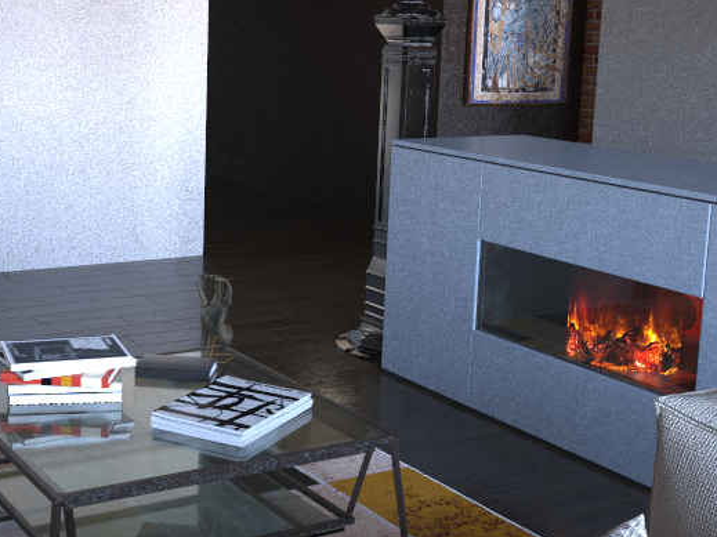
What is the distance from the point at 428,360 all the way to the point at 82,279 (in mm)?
2137

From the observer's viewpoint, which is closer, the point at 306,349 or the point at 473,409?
the point at 473,409

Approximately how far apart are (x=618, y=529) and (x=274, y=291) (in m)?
4.37

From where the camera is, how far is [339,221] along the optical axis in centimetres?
758

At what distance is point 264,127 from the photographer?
28.5 feet

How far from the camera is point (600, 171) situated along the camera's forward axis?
3581 mm

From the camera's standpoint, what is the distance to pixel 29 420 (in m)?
2.54

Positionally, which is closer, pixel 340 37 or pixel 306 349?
pixel 306 349

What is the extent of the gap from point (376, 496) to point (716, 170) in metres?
1.42

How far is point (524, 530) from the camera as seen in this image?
123 inches

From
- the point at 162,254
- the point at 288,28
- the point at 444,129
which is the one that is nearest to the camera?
the point at 162,254

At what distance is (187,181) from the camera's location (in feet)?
20.5

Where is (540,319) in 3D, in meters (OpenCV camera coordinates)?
(0.55, 0.15, 3.78)

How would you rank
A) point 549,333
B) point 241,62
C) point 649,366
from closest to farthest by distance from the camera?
point 649,366 < point 549,333 < point 241,62

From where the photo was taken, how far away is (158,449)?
2419 mm

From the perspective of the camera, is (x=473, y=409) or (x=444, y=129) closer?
(x=473, y=409)

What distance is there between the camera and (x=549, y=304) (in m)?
3.74

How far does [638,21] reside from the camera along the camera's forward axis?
634cm

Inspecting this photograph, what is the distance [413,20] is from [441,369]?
127cm

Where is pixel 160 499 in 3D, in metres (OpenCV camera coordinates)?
(-0.44, 0.51, 2.71)

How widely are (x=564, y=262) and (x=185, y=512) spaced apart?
1517mm

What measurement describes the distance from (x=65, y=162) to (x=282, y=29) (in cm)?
293

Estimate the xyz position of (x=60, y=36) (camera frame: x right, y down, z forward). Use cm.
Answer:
(-142, -110, 569)
